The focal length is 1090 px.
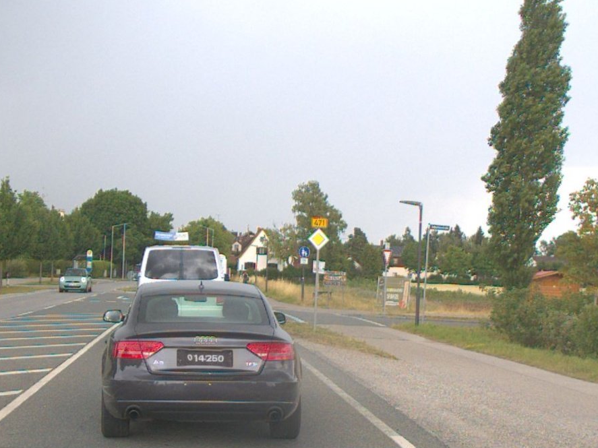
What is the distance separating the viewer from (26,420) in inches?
416

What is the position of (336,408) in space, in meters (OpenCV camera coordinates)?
(0.41, 1.95, 12.08)

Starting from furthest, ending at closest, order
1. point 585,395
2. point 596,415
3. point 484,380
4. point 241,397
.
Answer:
point 484,380 → point 585,395 → point 596,415 → point 241,397

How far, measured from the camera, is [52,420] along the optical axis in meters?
10.6

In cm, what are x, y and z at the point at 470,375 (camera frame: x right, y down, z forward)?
(291, 247, 1873)

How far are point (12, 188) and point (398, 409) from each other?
67.0 meters

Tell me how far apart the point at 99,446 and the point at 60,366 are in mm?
7787

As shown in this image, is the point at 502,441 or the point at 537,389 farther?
the point at 537,389

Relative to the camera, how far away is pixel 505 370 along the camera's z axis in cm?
2056

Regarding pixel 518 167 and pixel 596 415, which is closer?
pixel 596 415

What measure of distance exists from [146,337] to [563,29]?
4288cm

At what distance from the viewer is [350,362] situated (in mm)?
19410

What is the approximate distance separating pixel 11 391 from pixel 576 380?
34.0 feet

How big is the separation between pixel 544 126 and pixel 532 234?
456 centimetres

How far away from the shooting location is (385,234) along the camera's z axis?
51.0 m

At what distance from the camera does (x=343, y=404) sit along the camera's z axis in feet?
41.0

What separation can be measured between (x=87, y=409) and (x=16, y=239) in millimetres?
64909

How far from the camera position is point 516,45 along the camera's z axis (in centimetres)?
5155

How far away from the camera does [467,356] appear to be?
24320 millimetres

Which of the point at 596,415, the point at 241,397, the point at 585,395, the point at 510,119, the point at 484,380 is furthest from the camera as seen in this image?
the point at 510,119

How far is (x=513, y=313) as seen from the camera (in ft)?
110

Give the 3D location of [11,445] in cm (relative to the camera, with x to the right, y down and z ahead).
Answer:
(-245, 180, 907)
